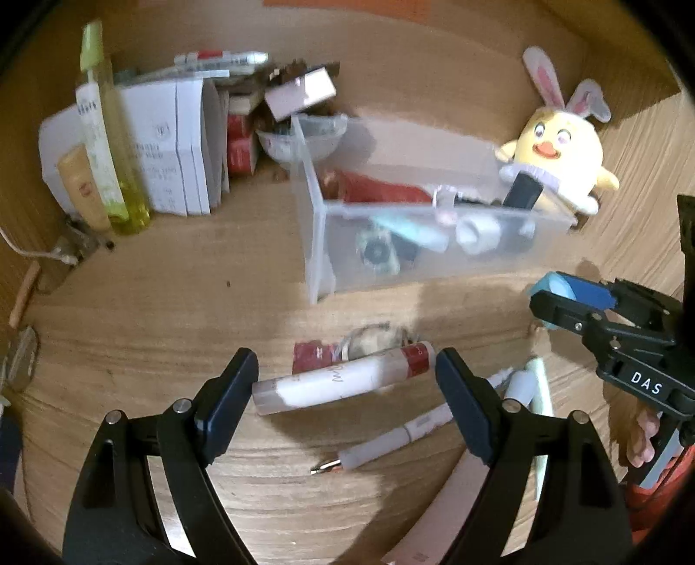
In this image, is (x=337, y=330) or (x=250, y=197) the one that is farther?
(x=250, y=197)

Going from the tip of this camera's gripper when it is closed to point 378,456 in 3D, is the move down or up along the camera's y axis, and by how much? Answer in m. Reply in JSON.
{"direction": "down", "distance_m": 0.057}

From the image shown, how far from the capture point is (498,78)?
273mm

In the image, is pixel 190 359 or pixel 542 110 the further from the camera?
pixel 542 110

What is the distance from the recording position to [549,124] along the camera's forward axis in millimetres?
253

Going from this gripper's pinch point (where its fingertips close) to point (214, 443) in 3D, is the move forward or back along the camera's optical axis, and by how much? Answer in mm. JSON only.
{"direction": "back", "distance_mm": 68}

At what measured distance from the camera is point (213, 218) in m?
0.23

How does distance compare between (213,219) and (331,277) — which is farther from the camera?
(213,219)

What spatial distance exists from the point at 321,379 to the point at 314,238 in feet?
0.23

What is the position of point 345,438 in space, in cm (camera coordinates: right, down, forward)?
(-0.1, 8.6, 12.8)

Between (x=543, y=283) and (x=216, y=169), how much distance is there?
0.29 metres

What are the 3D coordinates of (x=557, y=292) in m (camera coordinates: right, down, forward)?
(0.154, 0.008, 0.151)

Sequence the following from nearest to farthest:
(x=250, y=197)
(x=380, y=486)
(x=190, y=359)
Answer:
(x=380, y=486), (x=190, y=359), (x=250, y=197)

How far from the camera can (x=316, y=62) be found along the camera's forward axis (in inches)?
10.03

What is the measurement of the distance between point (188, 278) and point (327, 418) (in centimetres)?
14.4

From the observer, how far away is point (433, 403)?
146 mm

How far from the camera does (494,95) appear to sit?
0.30m

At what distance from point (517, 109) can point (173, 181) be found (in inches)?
19.75

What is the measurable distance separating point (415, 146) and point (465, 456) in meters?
0.29

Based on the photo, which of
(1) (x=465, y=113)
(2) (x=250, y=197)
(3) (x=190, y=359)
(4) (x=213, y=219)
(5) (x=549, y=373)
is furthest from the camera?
(1) (x=465, y=113)

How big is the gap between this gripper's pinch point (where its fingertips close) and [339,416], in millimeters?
41

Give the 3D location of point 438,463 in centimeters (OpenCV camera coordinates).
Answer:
(5.2, 10.4, 12.0)

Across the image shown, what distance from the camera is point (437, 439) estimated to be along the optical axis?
0.427ft

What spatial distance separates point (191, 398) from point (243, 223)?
6.22 inches

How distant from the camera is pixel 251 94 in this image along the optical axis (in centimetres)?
20.3

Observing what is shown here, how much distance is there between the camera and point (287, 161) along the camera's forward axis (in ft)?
0.90

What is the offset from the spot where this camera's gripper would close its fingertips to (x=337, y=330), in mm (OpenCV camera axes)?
(-6, -3, 42)
